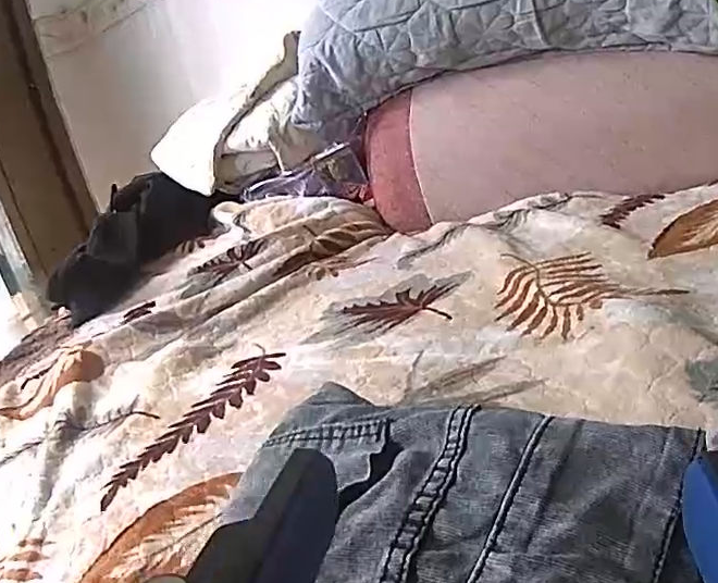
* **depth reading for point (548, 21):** 70.1 centimeters.
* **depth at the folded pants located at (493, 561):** 23.7 centimeters.
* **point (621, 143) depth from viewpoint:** 70.5 centimeters.
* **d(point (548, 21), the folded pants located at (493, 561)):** 64.3 centimeters.
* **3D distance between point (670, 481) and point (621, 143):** 55.4 centimeters.
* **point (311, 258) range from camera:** 82.7 centimeters.
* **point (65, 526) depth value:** 44.8 centimeters.
